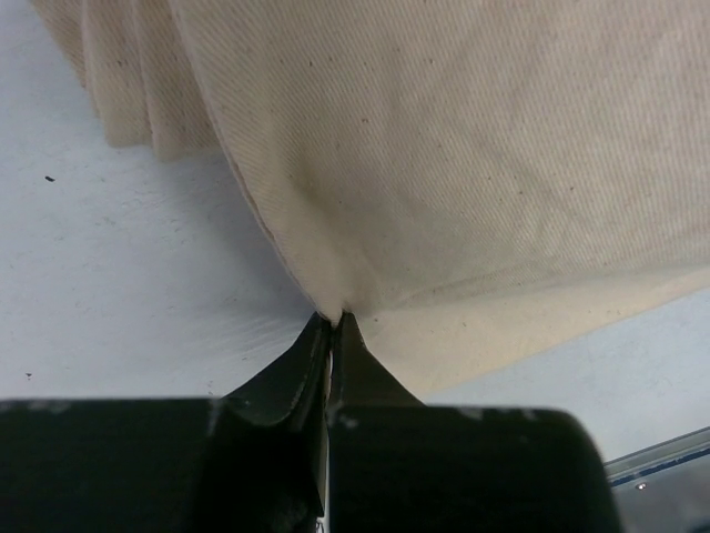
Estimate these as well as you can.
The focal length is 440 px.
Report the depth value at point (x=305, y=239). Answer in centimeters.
Roughly 12.2 cm
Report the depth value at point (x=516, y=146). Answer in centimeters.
Roughly 10.0 cm
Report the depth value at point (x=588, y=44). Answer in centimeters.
Roughly 8.9 cm
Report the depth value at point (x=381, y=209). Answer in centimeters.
Roughly 11.7 cm
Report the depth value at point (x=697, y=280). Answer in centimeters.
Roughly 17.7 cm
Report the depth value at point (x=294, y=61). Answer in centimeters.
Roughly 8.8 cm
